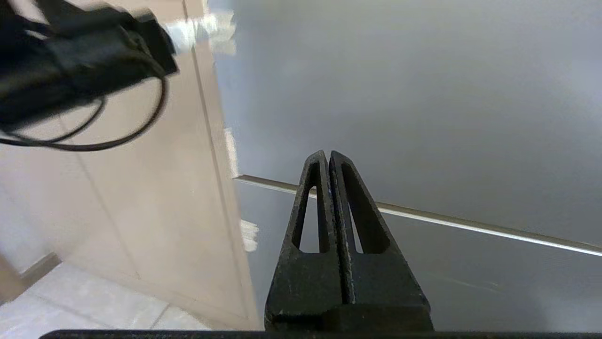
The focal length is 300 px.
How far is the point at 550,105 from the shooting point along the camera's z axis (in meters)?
0.334

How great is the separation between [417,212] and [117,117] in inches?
25.79

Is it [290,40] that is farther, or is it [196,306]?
[196,306]

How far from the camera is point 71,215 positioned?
102.2 centimetres

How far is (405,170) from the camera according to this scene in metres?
0.434

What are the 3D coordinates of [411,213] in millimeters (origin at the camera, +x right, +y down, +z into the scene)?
(168, 68, 474)

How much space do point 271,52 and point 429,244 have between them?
1.239 feet

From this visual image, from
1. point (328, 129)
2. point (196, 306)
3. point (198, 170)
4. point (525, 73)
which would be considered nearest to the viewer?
point (525, 73)

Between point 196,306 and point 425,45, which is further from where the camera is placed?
point 196,306

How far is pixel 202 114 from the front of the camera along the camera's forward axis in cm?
60.4

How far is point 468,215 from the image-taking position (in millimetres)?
445

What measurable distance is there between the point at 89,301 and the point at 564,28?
1533 millimetres

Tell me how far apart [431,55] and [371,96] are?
0.081m

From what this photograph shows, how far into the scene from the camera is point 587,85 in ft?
1.032

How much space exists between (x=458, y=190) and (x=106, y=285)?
136.5cm

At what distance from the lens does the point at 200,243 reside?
86.8 cm

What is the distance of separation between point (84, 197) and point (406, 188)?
3.128ft

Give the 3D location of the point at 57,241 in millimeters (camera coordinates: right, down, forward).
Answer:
(-944, 281, 1181)

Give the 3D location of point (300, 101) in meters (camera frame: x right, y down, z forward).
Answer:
(-0.003, -0.093, 0.426)

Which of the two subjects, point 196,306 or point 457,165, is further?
point 196,306

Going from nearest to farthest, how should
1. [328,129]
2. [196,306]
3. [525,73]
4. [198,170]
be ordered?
[525,73], [328,129], [198,170], [196,306]

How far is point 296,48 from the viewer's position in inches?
15.24

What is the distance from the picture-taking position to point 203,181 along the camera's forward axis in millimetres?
718
